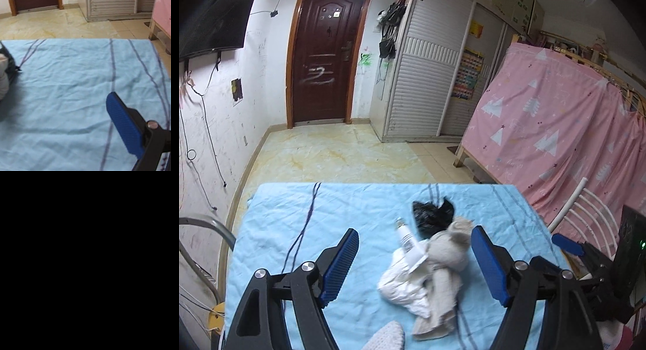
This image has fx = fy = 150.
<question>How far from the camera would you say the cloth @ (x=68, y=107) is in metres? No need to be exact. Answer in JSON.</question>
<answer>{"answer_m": 0.2}</answer>
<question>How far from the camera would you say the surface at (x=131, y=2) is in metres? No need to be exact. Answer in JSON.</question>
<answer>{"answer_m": 1.8}</answer>
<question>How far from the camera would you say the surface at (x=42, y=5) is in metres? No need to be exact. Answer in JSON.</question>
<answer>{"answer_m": 2.2}</answer>
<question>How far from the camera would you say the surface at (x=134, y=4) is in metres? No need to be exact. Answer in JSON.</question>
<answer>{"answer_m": 1.9}</answer>
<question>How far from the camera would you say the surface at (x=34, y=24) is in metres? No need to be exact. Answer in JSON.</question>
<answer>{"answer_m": 1.9}</answer>
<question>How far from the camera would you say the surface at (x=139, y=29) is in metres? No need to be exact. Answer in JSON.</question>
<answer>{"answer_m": 1.8}</answer>
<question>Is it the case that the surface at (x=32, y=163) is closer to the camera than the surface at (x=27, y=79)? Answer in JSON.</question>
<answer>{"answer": true}</answer>
